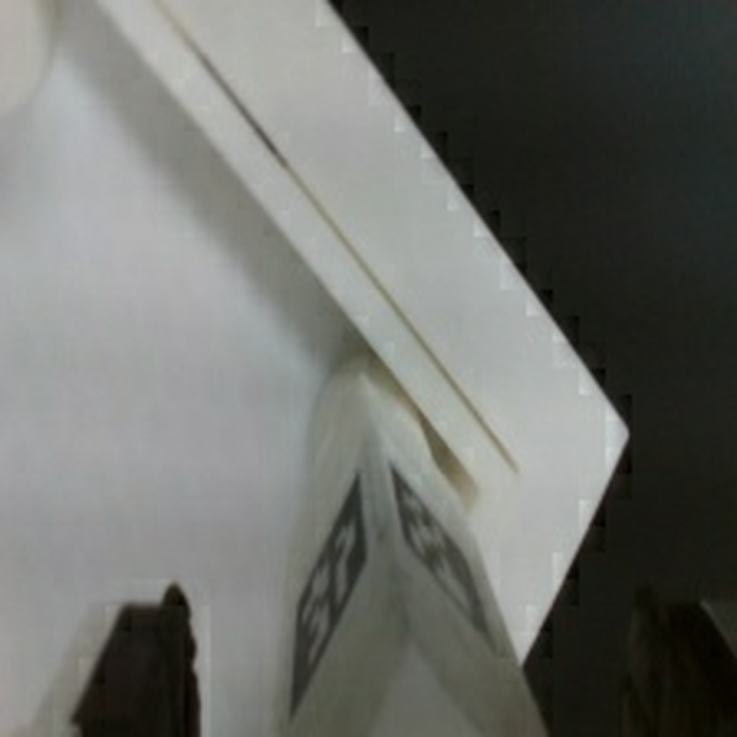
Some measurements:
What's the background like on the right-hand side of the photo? It's a plain, very dark area, almost black, with no clear detail.
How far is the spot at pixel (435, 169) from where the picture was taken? approximately 11.6 cm
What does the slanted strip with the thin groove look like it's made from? It looks like smooth white plastic or painted board, though the blur makes it hard to be certain.
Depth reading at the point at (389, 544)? approximately 7.1 cm
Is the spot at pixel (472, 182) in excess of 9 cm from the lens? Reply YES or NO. YES
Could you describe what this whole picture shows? It's a blurry close-up of a pale, tapered object with dark patterned markers on two of its faces, pointing up towards a slanted white strip with a thin groove in it. A smooth white area fills the left, and the right side is very dark. Dark, rough-edged shapes poke in at the bottom left and bottom right.
